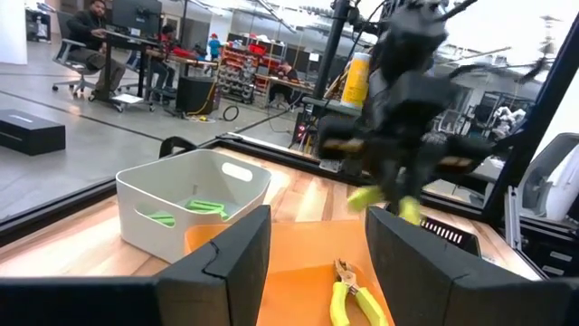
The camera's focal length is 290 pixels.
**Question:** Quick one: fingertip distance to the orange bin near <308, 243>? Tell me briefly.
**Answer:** Roughly 29.2 cm.

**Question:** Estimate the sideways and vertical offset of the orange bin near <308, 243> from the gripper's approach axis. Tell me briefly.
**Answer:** You'd move 1.2 cm to the right and 17.4 cm down.

